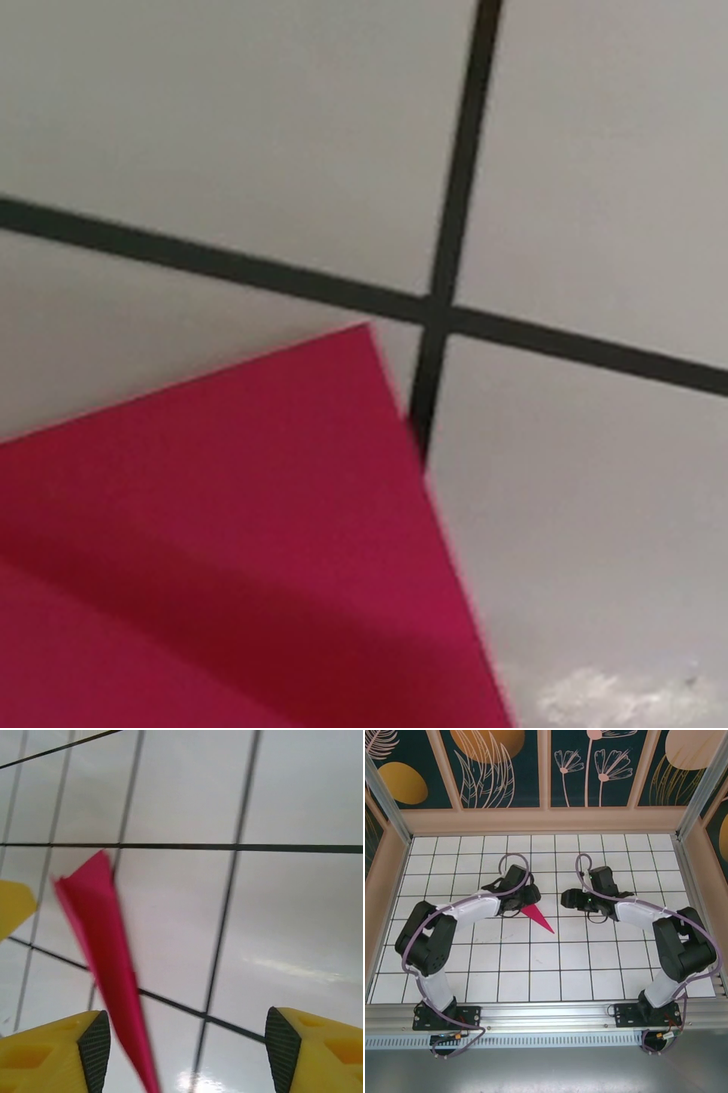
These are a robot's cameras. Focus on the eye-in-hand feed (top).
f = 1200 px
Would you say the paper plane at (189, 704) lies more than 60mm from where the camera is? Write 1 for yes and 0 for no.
1

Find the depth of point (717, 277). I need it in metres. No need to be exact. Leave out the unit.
0.17

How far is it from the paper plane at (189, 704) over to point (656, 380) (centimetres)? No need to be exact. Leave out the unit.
7

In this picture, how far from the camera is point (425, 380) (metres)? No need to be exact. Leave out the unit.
0.15

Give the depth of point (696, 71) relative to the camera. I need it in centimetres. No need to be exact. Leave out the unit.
17

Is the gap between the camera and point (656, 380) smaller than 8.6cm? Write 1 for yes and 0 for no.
0

